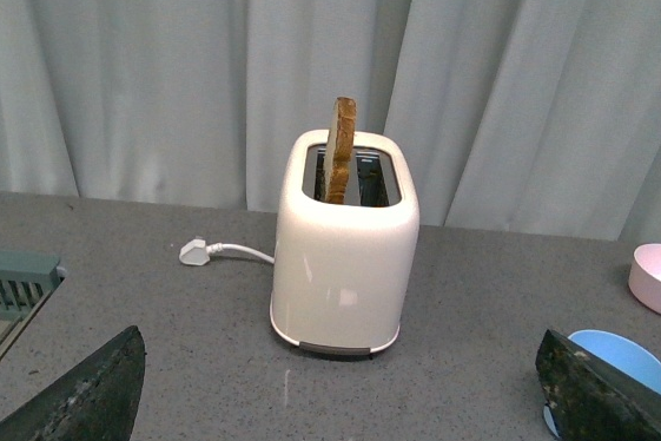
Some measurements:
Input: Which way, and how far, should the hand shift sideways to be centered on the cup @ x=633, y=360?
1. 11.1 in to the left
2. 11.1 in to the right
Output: 2. 11.1 in to the right
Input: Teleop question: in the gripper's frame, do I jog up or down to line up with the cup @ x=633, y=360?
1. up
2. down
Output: 2. down
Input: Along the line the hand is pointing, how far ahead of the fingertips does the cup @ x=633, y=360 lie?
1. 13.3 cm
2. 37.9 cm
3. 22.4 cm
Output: 3. 22.4 cm
